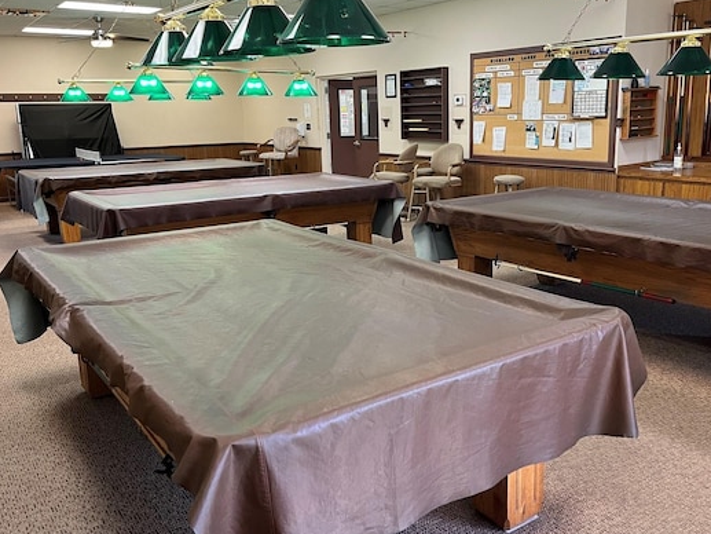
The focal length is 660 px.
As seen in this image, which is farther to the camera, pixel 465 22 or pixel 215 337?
pixel 465 22

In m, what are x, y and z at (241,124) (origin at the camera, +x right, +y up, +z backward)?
(-2.19, 2.75, -12.83)

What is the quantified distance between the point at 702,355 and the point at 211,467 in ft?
10.6

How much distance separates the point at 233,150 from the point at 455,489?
11708 millimetres

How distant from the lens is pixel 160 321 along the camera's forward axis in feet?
7.09

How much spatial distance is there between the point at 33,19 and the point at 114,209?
6012 millimetres

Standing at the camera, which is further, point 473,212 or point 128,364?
point 473,212

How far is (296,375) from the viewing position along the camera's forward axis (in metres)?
1.69

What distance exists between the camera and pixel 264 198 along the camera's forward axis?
4986 mm

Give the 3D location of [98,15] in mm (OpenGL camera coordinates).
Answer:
(-3305, 3234, -8634)

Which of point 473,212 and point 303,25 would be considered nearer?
point 303,25

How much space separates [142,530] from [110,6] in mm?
7182

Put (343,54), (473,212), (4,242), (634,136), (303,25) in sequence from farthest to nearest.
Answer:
1. (343,54)
2. (4,242)
3. (634,136)
4. (473,212)
5. (303,25)

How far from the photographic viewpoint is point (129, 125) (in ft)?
38.6

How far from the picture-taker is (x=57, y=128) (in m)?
11.0

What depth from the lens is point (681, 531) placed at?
7.11ft

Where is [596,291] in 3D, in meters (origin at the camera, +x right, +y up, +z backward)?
(1.80, -0.18, -4.88)

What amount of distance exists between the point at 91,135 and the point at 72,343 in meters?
10.0

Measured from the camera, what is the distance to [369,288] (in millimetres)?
2474

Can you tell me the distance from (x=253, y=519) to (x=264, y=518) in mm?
23

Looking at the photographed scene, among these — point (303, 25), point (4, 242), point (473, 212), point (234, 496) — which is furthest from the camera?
point (4, 242)

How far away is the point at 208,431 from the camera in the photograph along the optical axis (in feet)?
4.49

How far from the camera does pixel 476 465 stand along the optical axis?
5.54 feet
